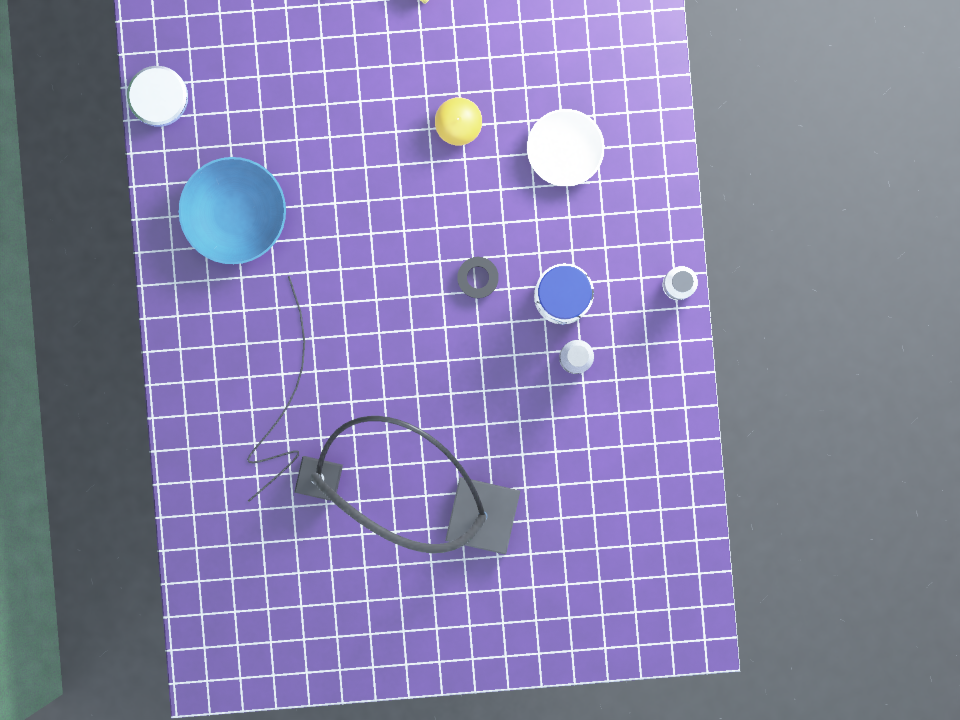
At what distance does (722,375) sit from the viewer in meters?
5.279

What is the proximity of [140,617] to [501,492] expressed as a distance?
1008 mm

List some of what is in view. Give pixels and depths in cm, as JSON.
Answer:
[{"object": "can", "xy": [157, 96], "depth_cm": 450.8}, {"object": "bottle", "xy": [576, 356], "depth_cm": 440.6}]

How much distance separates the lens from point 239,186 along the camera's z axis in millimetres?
4536

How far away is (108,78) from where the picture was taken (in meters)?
5.288

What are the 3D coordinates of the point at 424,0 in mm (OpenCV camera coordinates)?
(-79, -514, 4509)

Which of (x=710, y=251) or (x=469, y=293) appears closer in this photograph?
(x=469, y=293)

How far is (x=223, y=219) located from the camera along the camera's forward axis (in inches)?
178.59

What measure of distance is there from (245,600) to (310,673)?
140mm

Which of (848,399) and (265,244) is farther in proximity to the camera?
(848,399)

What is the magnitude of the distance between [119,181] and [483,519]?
1141mm

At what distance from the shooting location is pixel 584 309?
439.4 centimetres

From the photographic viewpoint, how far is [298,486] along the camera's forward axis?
448.2 cm

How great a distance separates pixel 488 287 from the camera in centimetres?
451.9

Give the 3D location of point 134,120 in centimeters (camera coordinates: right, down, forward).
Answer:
(-49.8, -34.5, 454.3)

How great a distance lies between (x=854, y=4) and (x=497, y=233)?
1047mm

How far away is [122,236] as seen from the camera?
528.4cm
